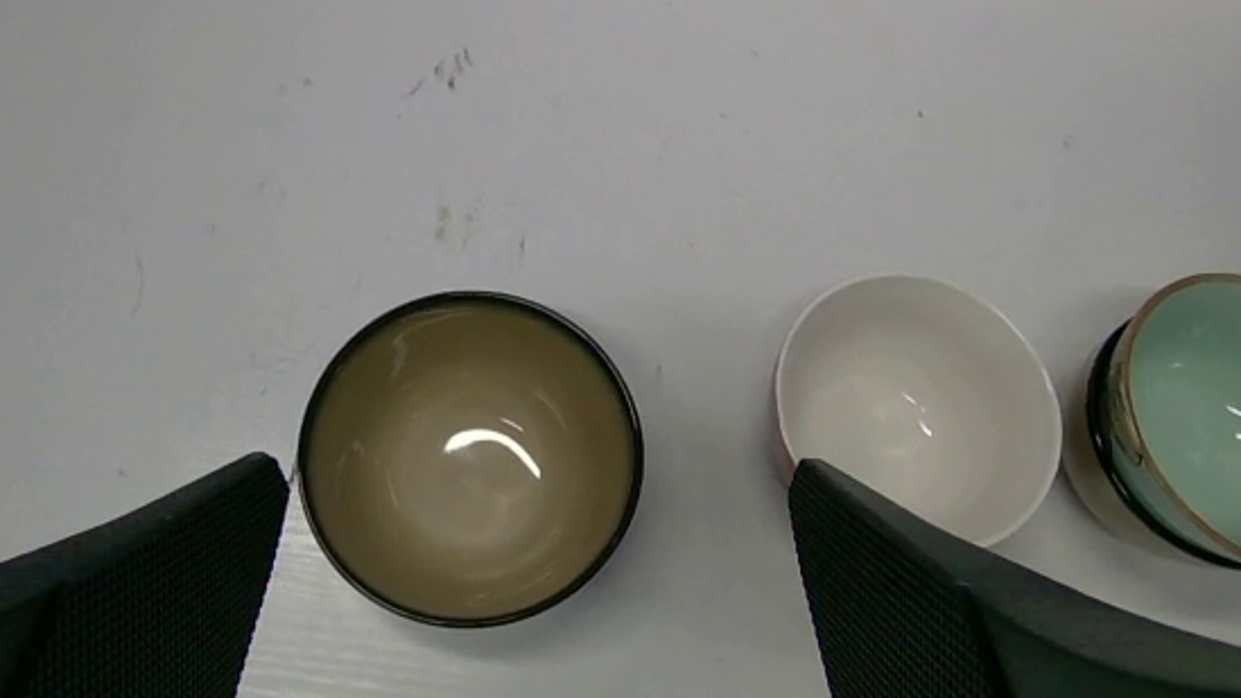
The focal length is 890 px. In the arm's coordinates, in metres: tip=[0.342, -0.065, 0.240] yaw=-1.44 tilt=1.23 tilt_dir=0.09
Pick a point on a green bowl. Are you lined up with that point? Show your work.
Green bowl: pixel (1201, 369)
Going straight down, the gripper lands at: (494, 590)
Error right in the picture: about 0.302 m
Error up in the picture: about 0.100 m
Picture right, in the arm's axes = (cos(yaw), sin(yaw)) = (cos(-1.44), sin(-1.44)) = (0.130, -0.991)
Picture up, in the arm's axes = (-sin(yaw), cos(yaw)) = (0.991, 0.130)
Move = error right * picture right + error up * picture up = 0.302 * (0.130, -0.991) + 0.100 * (0.991, 0.130) = (0.138, -0.286) m
Goal = tip + move = (0.342, -0.065) + (0.138, -0.286) = (0.480, -0.351) m
Length of the move = sqrt(0.138^2 + (-0.286)^2) = 0.318 m
Lined up (within 0.02 m)? 0.318 >= 0.02, so no
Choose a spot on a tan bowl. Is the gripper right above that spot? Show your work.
Tan bowl: pixel (469, 459)
Going straight down, the gripper lands at: (494, 590)
Error right in the picture: about -0.012 m
Error up in the picture: about 0.056 m
Picture right, in the arm's axes = (cos(yaw), sin(yaw)) = (cos(-1.44), sin(-1.44)) = (0.130, -0.991)
Picture up, in the arm's axes = (-sin(yaw), cos(yaw)) = (0.991, 0.130)
Move = error right * picture right + error up * picture up = -0.012 * (0.130, -0.991) + 0.056 * (0.991, 0.130) = (0.054, 0.019) m
Goal = tip + move = (0.342, -0.065) + (0.054, 0.019) = (0.396, -0.046) m
Length of the move = sqrt(0.054^2 + 0.019^2) = 0.057 m
Lined up (within 0.02 m)? 0.057 >= 0.02, so no
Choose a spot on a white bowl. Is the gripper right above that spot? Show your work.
White bowl: pixel (905, 385)
Going straight down, the gripper lands at: (494, 590)
Error right in the picture: about 0.179 m
Error up in the picture: about 0.096 m
Picture right, in the arm's axes = (cos(yaw), sin(yaw)) = (cos(-1.44), sin(-1.44)) = (0.130, -0.991)
Picture up, in the arm's axes = (-sin(yaw), cos(yaw)) = (0.991, 0.130)
Move = error right * picture right + error up * picture up = 0.179 * (0.130, -0.991) + 0.096 * (0.991, 0.130) = (0.118, -0.165) m
Goal = tip + move = (0.342, -0.065) + (0.118, -0.165) = (0.460, -0.230) m
Length of the move = sqrt(0.118^2 + (-0.165)^2) = 0.203 m
Lined up (within 0.02 m)? 0.203 >= 0.02, so no
